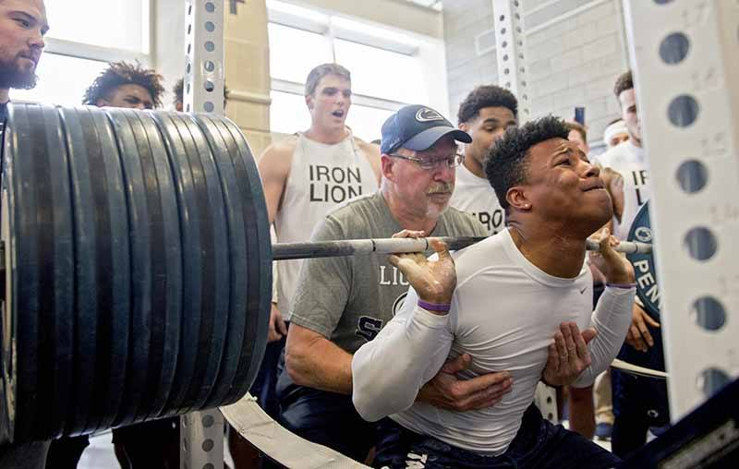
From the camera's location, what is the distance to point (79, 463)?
2.43 meters

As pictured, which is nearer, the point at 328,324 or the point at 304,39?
the point at 328,324

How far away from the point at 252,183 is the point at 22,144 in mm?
299

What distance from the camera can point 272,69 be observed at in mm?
5152

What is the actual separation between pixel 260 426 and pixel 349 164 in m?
1.18

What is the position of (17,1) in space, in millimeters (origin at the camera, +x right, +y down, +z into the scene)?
(-854, -566, 1398)

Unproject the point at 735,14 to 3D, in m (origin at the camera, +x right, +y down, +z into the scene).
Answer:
(0.29, -0.17, 0.45)

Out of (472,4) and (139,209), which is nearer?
(139,209)

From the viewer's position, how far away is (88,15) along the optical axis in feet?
14.3

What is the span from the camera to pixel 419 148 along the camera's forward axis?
1442 mm

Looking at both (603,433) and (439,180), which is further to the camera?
(603,433)

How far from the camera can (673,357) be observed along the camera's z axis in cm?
47

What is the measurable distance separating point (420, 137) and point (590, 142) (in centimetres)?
366

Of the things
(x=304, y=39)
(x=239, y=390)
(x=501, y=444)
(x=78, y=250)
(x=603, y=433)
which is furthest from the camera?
(x=304, y=39)

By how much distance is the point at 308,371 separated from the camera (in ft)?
4.18

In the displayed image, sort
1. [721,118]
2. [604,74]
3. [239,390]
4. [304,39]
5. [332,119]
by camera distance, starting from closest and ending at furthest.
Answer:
1. [721,118]
2. [239,390]
3. [332,119]
4. [604,74]
5. [304,39]

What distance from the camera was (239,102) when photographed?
3.06 metres

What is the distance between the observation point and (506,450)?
1.19 m

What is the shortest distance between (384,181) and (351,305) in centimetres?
36

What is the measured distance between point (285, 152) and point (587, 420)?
1.47 meters

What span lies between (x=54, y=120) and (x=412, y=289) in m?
0.69

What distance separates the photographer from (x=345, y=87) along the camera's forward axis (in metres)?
2.29

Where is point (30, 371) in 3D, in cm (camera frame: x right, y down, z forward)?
(-42, 17, 71)
